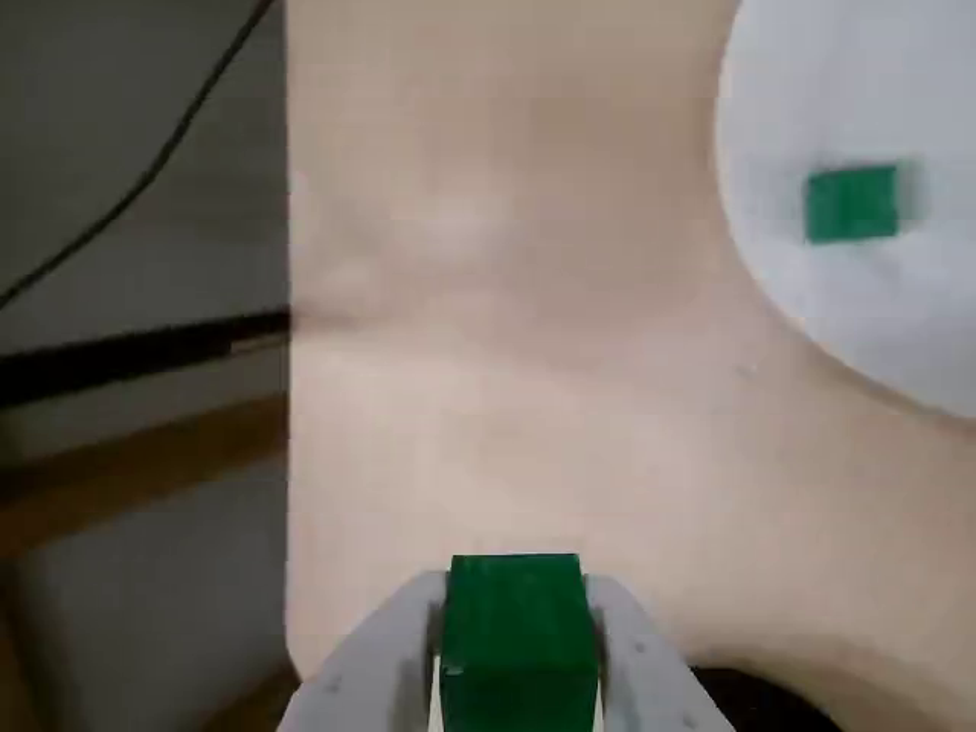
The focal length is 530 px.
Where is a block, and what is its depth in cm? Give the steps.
Location: (851, 202)
Endpoints: (849, 169), (854, 240)
Apparent size = sqrt((854 - 849)**2 + (240 - 169)**2) = 71 px
Real size ~ 2.0 cm
Distance from the camera = focal length * real size / apparent size = 530 * 2.0 / 71 = 14.9 cm
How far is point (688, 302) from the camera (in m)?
0.185
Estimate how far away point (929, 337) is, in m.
0.150
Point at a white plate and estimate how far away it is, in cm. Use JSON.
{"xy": [831, 83], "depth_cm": 14.9}
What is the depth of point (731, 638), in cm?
21.1
